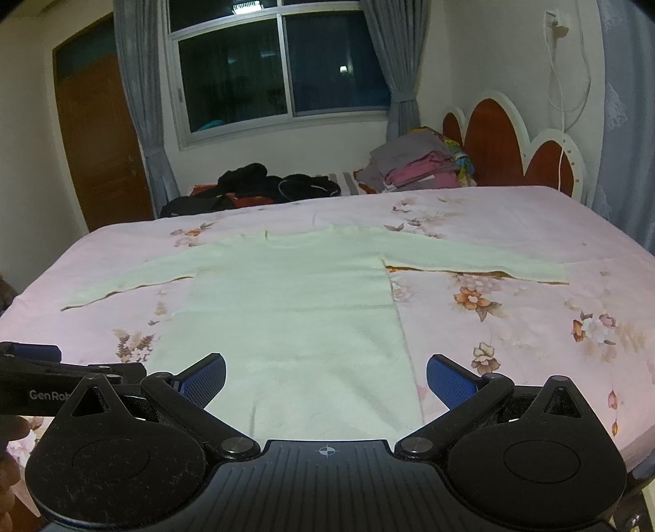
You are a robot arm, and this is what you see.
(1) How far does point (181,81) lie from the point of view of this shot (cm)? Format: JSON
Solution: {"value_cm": 177}
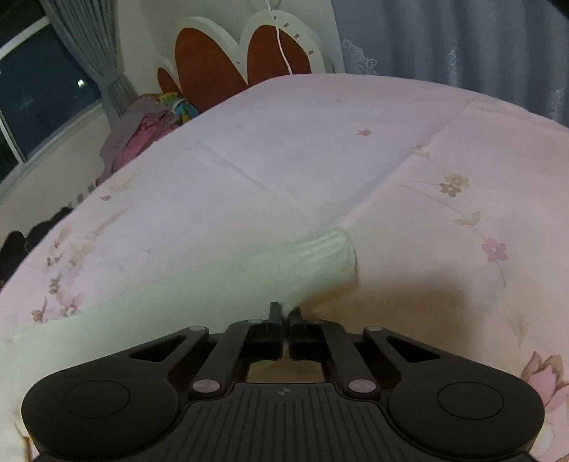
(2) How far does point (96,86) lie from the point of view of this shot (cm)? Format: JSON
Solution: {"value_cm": 125}
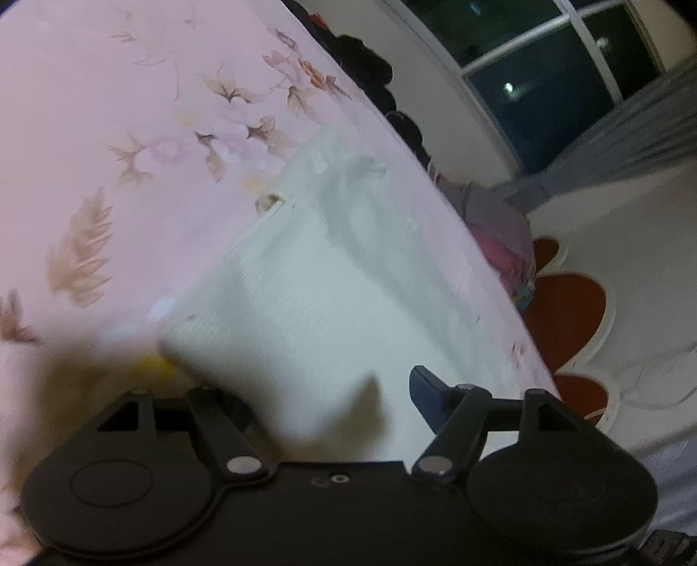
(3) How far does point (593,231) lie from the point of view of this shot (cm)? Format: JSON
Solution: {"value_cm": 158}
